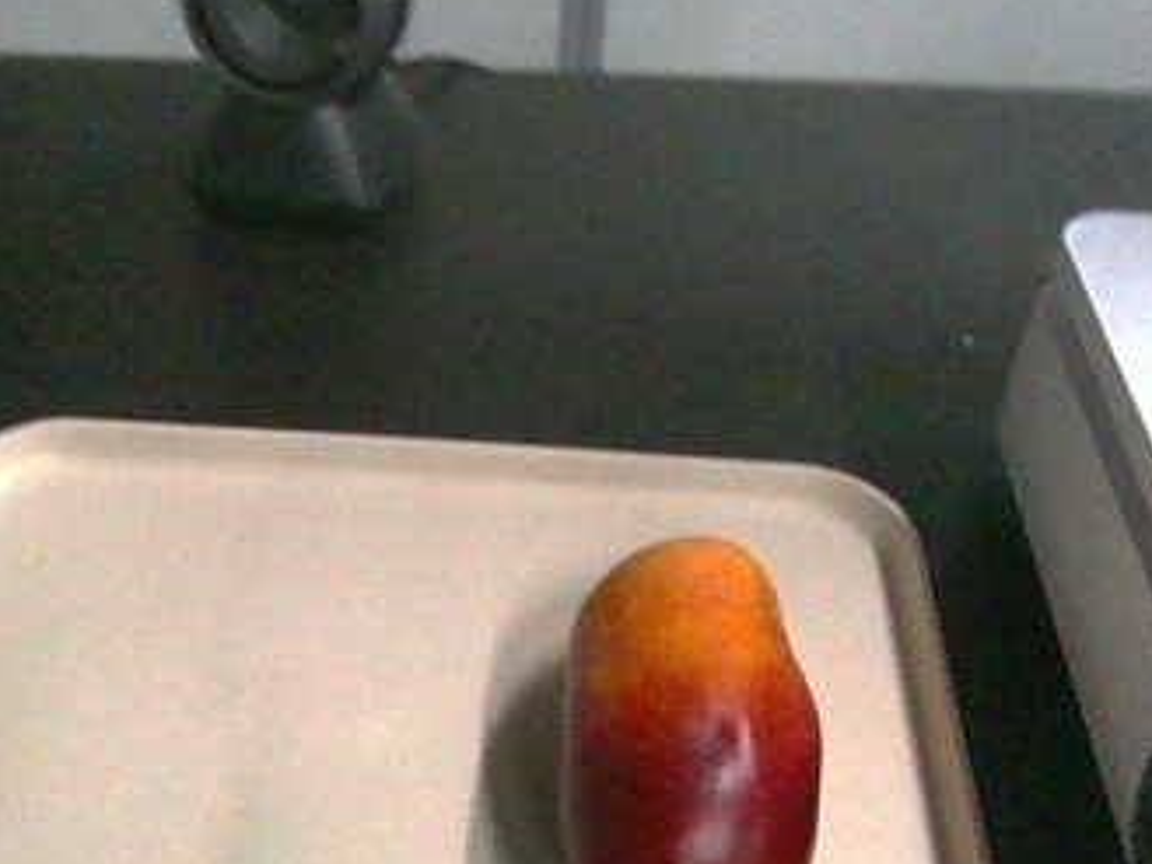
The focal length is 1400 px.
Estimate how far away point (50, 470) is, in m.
0.468
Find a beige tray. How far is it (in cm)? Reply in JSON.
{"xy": [215, 701], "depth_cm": 39.2}
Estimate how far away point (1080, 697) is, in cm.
36.1
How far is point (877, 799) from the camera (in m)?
0.359
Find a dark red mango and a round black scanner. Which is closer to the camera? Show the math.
Dark red mango: pixel (691, 750), depth ≈ 30.6 cm
Round black scanner: pixel (299, 36), depth ≈ 54.8 cm
Depths: 30.6 < 54.8
Closer to the camera: dark red mango
